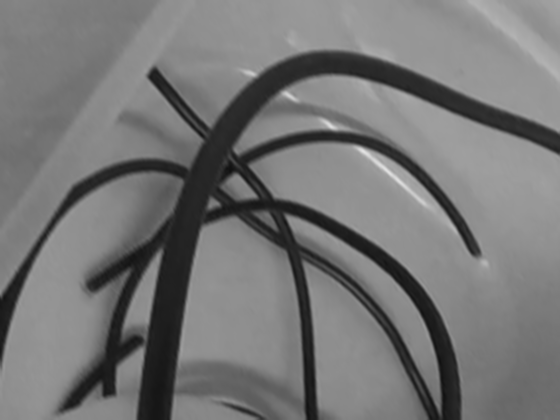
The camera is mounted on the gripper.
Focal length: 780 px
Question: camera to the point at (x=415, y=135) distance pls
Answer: around 21.6 cm

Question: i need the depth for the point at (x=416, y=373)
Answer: around 22.9 cm

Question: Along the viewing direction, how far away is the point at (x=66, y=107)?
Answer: around 18.9 cm

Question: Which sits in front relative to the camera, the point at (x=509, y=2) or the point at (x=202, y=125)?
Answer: the point at (x=202, y=125)

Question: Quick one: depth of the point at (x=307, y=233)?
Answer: around 21.7 cm

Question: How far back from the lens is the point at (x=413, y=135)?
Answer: around 21.6 cm

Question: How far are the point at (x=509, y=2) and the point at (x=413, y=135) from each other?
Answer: around 8.4 cm

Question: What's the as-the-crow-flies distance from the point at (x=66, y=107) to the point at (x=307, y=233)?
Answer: around 7.4 cm

